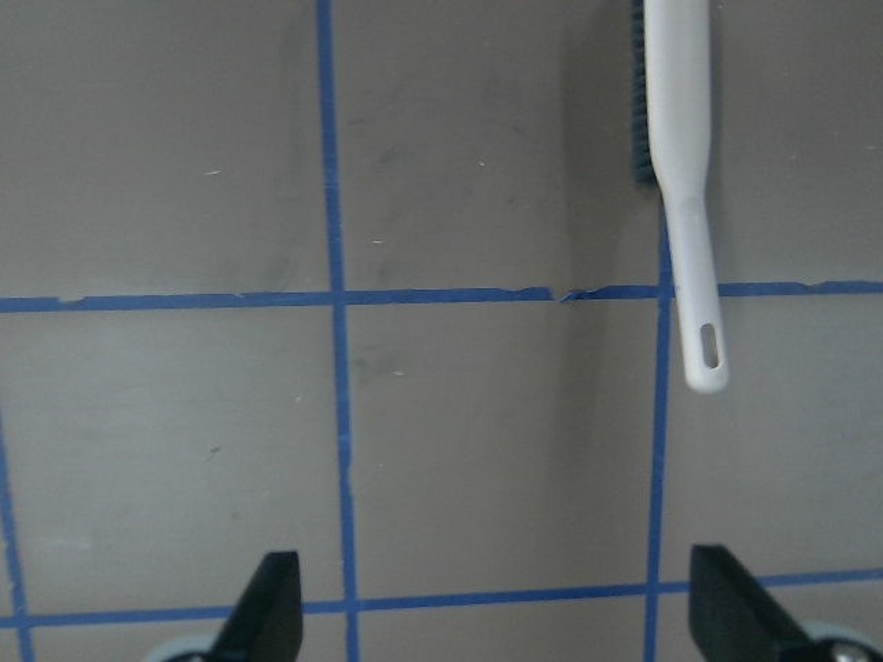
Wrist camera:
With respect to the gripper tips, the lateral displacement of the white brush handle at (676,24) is 0.125 metres right.
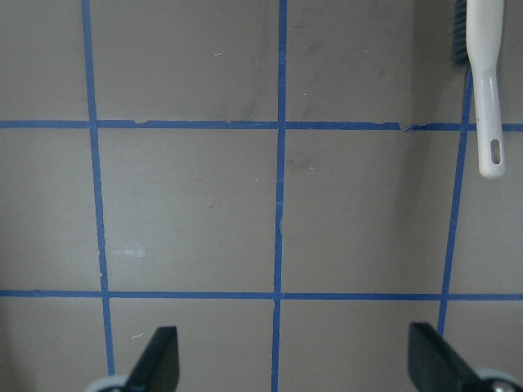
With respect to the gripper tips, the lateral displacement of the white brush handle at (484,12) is 0.228 metres right.
